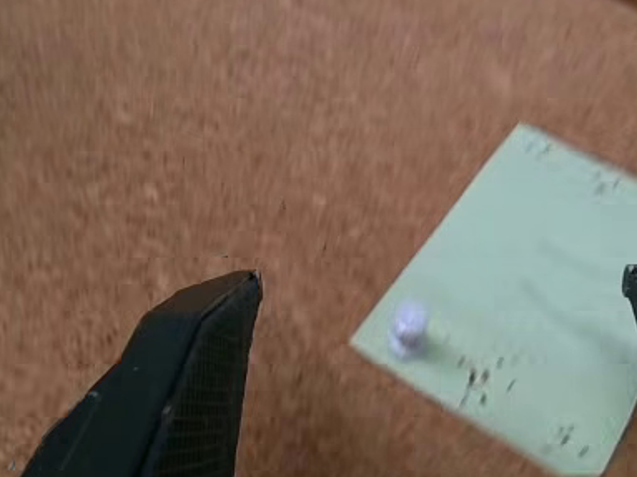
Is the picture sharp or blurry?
Somewhat blurry overall

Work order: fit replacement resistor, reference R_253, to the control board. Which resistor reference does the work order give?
The work order gives the reference R_253.

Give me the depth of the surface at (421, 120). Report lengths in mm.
161

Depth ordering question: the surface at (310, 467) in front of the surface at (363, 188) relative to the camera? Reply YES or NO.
YES

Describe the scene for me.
A camera looks down at a brown, speckled surface that resembles cork. A pale green sheet with dark marks near its edges lies on the right, with a small pale purple object on it. Black gripper parts show at the lower left and the right edge.

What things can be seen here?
A pale green square sheet with dark marks, a small whitish-purple object on it, a brown speckled surface, and black gripper fingers.

